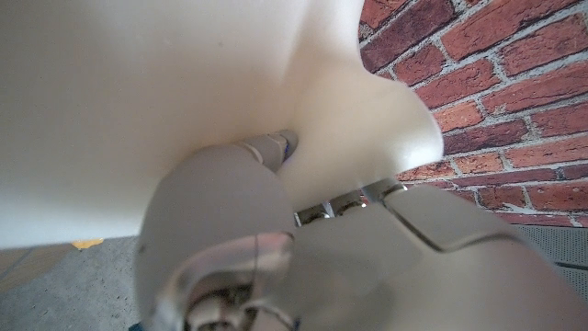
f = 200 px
Farther one, the point at x=495, y=160 or the brick wall at x=514, y=83?
=> The point at x=495, y=160
Farther one, the point at x=467, y=199 or the point at x=524, y=193?
=> The point at x=467, y=199
Farther one, the point at x=517, y=141 or the point at x=490, y=174?
=> The point at x=490, y=174
